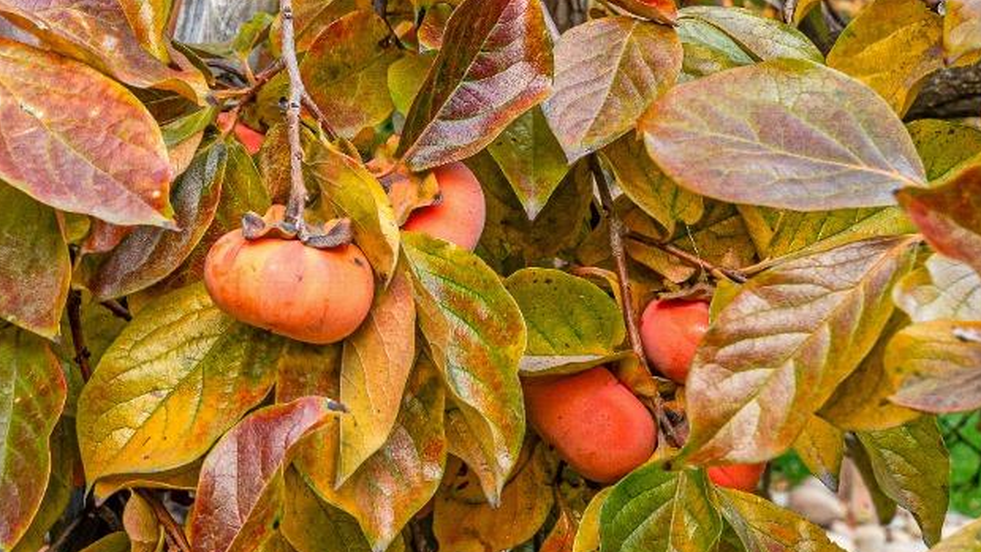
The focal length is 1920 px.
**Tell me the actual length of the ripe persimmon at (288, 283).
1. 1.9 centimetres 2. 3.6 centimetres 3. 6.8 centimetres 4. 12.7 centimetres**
3

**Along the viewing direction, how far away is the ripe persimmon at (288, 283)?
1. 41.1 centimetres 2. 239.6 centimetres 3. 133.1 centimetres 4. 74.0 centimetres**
4

